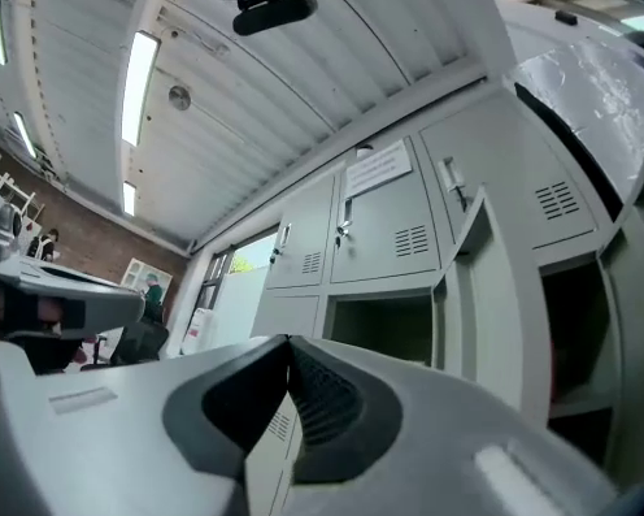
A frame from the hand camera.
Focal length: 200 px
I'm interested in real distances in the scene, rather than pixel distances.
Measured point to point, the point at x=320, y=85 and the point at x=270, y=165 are 1.00 m apart.
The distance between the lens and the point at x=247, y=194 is 2.38 m.
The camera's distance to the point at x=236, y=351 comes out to 0.08 m.
